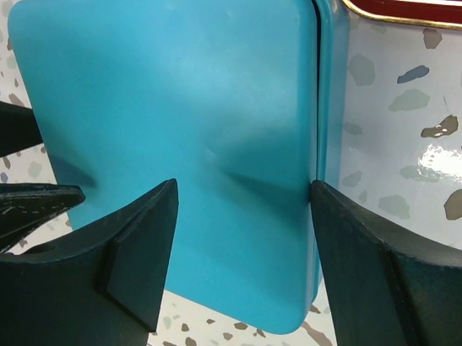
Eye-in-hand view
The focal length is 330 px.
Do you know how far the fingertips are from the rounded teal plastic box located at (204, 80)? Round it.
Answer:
It's 5 cm.
